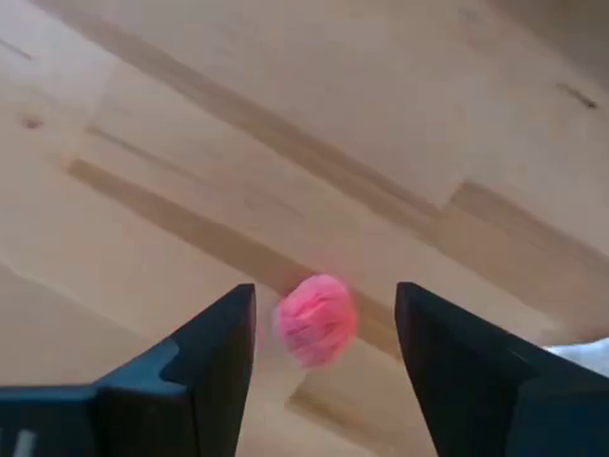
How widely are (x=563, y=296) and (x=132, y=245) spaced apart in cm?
16.3

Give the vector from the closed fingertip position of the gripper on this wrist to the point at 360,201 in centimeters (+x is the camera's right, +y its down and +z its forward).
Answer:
(1.4, -2.9, 3.8)

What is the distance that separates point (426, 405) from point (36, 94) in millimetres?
151

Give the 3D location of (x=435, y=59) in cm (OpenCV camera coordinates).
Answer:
(4.2, -5.5, 13.5)

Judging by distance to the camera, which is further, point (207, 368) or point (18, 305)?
point (18, 305)

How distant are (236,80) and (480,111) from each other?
0.082 m

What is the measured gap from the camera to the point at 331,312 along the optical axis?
0.148 meters

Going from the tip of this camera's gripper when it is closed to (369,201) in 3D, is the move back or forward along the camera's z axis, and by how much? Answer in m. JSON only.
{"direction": "forward", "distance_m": 0.038}

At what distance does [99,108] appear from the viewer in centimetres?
13.6

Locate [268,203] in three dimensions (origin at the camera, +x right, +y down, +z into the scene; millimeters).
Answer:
(-13, -9, 147)

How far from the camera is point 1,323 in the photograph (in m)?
0.159

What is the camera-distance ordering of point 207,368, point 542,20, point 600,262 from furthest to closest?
point 600,262 > point 542,20 > point 207,368

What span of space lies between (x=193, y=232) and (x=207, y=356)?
3.50 inches

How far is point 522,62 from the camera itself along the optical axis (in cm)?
13.5

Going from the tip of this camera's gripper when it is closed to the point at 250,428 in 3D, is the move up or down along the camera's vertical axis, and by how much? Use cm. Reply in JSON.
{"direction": "down", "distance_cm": 6.6}

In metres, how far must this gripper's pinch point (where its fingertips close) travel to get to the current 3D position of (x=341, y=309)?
0.042

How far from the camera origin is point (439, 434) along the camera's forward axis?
8.4 cm

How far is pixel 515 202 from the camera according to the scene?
0.149 m

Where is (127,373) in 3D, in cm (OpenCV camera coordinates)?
(-2.6, 2.2, 6.0)

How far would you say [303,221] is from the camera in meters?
0.149

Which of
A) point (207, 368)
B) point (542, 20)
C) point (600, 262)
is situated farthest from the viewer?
point (600, 262)

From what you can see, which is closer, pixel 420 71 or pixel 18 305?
pixel 420 71

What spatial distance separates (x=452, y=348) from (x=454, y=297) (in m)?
0.085

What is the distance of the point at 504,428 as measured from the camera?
0.062 m

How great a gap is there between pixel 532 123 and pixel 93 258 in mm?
163

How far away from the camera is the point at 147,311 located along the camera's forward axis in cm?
15.8
